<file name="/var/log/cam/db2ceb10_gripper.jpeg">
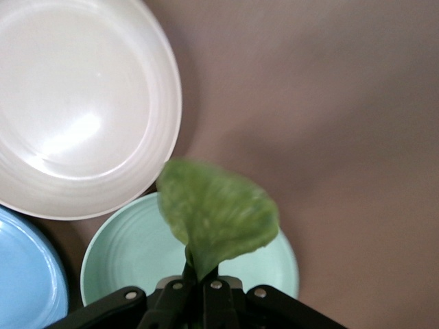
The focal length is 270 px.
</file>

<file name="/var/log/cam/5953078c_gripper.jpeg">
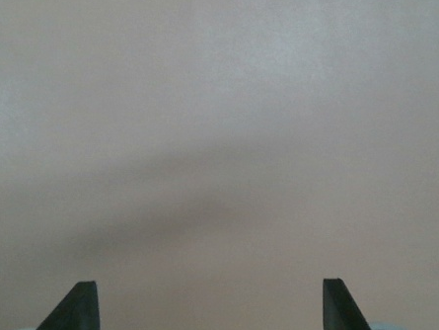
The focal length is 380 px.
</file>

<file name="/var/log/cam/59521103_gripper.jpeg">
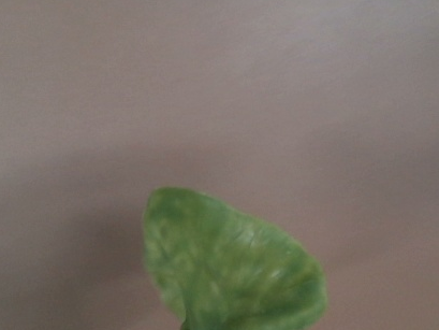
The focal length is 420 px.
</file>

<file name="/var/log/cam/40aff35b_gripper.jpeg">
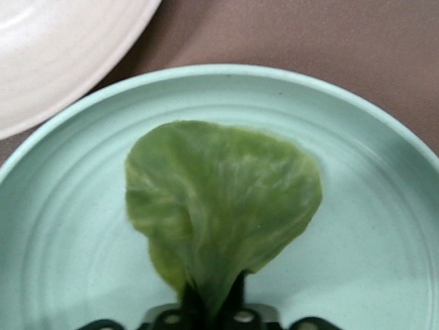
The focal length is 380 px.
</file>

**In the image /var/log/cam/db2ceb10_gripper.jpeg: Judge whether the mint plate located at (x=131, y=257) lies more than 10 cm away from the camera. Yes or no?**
yes

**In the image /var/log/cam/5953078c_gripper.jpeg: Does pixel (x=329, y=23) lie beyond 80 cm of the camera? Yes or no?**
no

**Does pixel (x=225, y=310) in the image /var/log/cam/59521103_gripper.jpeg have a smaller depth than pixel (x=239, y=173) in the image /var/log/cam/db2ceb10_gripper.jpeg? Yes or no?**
yes

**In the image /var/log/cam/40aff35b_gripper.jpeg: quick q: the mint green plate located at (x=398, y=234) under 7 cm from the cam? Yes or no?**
no

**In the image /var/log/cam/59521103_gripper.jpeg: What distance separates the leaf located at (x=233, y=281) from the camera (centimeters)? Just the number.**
13.2

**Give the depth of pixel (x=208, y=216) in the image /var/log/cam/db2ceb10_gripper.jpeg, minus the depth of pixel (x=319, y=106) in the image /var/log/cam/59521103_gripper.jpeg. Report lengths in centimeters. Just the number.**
-18.0

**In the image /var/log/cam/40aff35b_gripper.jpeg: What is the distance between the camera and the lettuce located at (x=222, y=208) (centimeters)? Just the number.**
13.6

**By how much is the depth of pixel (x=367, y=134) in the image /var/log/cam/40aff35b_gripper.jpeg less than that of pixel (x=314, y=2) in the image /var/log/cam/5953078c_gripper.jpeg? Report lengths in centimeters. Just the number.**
42.8

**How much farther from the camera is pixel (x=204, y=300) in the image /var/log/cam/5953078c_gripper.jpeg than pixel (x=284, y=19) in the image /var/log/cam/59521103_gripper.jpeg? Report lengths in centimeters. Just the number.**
36.5

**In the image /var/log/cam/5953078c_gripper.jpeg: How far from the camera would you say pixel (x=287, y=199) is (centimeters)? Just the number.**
62.7

